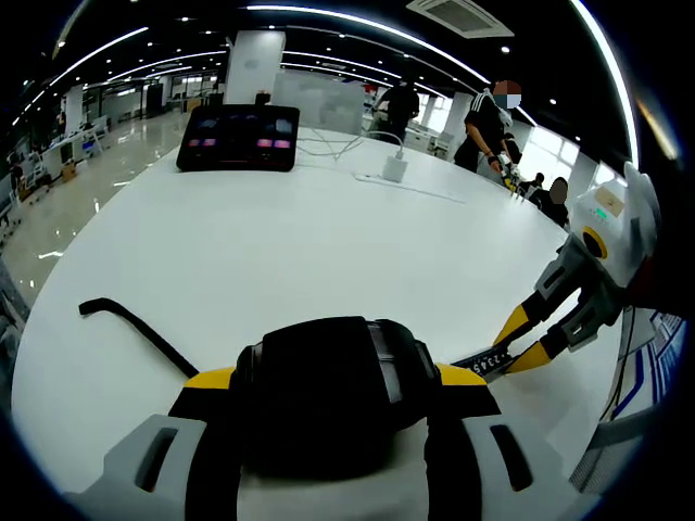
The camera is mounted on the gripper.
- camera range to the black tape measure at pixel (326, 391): 0.059 meters
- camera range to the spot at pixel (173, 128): 2.994 meters
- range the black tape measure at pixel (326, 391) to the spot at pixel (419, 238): 0.289 meters
